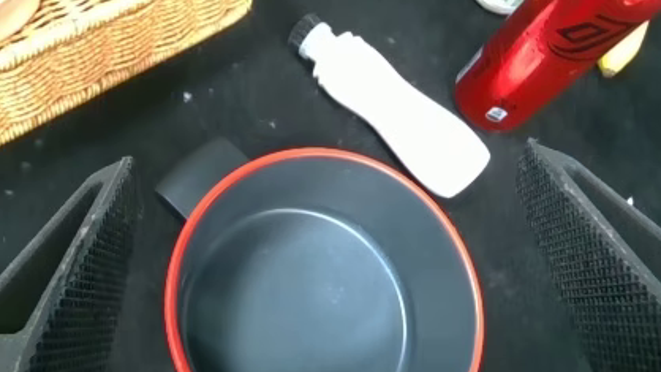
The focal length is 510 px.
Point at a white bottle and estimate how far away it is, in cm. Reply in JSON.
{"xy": [432, 140], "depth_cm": 31.5}
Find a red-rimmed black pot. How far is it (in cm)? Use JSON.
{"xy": [323, 312], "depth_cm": 29.1}
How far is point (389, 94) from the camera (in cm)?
32.1
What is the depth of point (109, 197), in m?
0.103
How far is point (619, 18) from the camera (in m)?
0.256
